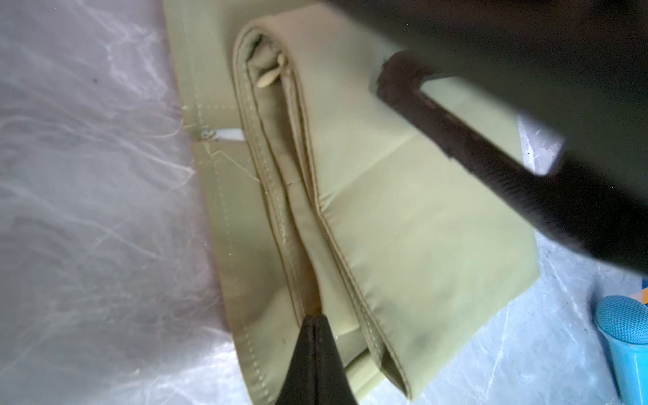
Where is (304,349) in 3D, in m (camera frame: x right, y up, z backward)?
(-0.004, -0.046, -0.073)

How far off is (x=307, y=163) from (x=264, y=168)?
22mm

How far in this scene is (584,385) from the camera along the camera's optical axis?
0.289m

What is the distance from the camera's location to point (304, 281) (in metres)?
0.109

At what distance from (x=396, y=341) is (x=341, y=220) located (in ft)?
0.190

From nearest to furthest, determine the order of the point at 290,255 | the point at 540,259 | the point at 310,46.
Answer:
the point at 310,46
the point at 290,255
the point at 540,259

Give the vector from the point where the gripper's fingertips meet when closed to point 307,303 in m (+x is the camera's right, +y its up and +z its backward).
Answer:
(-0.004, 0.004, -0.013)

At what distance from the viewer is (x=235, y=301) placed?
10.4 centimetres

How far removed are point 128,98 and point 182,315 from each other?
87mm

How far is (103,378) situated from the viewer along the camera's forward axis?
88 millimetres

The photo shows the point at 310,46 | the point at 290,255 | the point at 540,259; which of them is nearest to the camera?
the point at 310,46

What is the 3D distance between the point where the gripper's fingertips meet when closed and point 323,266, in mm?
23

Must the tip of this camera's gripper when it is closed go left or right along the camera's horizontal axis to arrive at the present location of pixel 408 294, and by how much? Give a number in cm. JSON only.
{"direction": "right", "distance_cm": 4.4}

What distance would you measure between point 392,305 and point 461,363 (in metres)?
0.135

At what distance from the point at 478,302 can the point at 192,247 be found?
15.4 cm

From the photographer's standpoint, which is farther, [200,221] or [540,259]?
[540,259]

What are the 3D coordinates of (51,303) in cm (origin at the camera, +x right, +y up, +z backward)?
(-9.6, -3.6, -8.2)

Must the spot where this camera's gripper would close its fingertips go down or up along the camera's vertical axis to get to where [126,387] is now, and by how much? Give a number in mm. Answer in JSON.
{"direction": "down", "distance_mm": 21}

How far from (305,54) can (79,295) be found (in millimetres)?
120

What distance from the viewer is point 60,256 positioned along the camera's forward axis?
0.082 meters

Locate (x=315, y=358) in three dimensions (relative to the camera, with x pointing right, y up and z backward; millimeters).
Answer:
(0, -47, -71)

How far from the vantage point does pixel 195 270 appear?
0.101 metres

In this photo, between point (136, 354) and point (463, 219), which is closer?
point (136, 354)

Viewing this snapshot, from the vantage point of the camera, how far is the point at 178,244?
0.098m

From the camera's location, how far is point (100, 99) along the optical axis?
0.283 feet

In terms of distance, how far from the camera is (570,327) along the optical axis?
0.268 m
